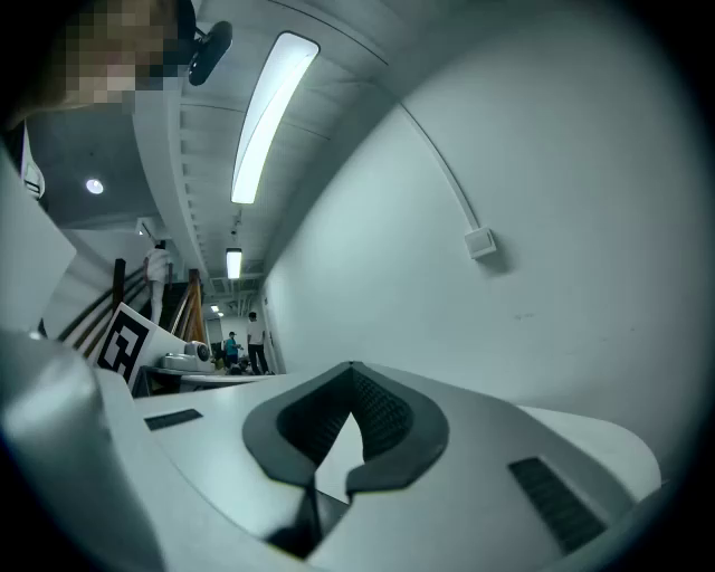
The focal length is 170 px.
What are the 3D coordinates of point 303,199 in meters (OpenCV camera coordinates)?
(-0.549, -0.867, 1.625)

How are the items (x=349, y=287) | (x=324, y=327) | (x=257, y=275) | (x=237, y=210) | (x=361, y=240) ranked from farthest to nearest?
1. (x=257, y=275)
2. (x=237, y=210)
3. (x=324, y=327)
4. (x=349, y=287)
5. (x=361, y=240)

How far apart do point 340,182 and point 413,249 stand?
0.781 meters

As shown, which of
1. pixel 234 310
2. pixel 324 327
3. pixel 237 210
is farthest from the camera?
pixel 234 310

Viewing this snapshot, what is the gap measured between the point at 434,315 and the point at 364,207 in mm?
687

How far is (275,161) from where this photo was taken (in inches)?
53.40

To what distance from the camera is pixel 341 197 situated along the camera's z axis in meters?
1.099

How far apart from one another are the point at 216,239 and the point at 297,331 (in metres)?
1.963

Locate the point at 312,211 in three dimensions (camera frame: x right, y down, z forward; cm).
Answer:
(-40.1, -65.0, 146.4)

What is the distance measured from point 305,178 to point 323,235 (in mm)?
808

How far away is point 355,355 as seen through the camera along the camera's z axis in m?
1.086

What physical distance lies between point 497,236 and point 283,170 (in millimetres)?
1888

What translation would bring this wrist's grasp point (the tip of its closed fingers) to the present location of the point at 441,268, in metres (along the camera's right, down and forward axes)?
(0.340, -0.106, 0.505)

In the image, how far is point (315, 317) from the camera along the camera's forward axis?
1.533 meters

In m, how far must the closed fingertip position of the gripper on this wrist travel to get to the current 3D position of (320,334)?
1.484

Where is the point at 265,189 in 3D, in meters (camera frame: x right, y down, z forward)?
(-1.028, -1.057, 1.649)

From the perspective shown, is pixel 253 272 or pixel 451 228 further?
pixel 253 272

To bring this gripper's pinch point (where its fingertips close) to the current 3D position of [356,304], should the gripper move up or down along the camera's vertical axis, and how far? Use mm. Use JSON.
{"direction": "down", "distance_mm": 85}

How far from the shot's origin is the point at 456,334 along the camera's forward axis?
1.892ft

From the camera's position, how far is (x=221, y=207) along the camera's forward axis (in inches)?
65.54

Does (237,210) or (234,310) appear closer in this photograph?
(237,210)

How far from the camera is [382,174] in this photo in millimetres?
801

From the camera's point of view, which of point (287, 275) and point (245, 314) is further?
point (245, 314)

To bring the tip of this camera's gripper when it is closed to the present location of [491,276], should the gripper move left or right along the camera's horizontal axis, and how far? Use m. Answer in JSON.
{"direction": "right", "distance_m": 0.452}

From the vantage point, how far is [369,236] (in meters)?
0.914

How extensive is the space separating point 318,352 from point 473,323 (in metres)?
1.396

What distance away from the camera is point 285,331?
2.405 meters
